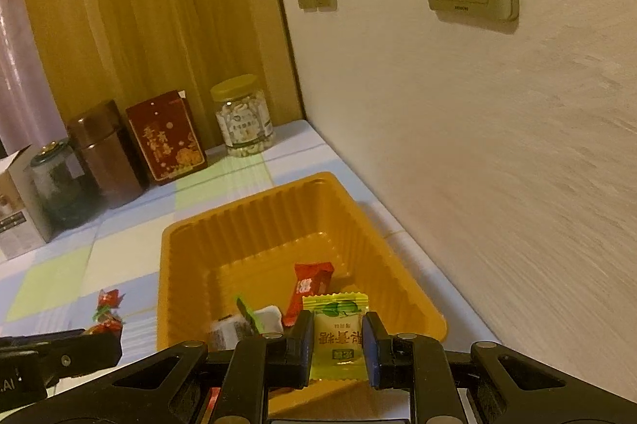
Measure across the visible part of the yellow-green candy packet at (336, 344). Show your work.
Real size ≈ 3.4 cm
Opposite edges: (336, 293), (336, 381)
Size in pixels = 381 − 293 = 88 px
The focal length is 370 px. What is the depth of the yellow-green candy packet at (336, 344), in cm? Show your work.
Depth = focal length × real size ÷ size in pixels = 370 × 3.4 ÷ 88 = 14.3 cm
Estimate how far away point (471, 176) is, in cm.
26.1
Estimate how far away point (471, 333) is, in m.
0.297
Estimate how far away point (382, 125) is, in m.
0.394
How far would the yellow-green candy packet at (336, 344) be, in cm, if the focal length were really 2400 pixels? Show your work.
Depth = focal length × real size ÷ size in pixels = 2400 × 3.4 ÷ 88 = 92.7 cm
